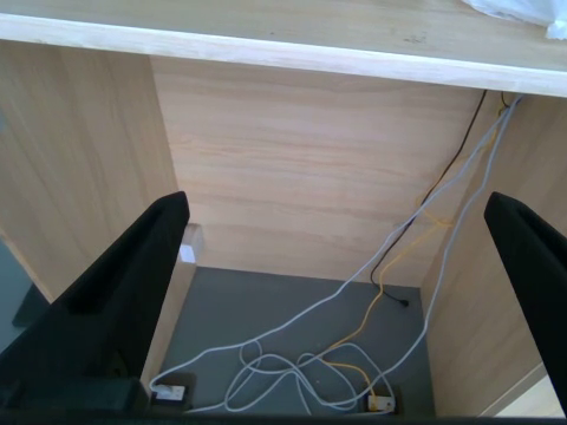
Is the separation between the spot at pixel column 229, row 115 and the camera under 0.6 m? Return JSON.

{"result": false}

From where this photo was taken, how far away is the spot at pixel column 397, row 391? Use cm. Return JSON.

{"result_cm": 104.1}

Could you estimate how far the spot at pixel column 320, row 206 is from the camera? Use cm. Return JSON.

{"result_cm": 105.8}

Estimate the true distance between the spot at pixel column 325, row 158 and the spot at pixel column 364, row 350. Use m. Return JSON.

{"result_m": 0.569}

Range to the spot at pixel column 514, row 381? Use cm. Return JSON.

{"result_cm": 67.3}

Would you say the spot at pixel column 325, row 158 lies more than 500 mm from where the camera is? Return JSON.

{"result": true}

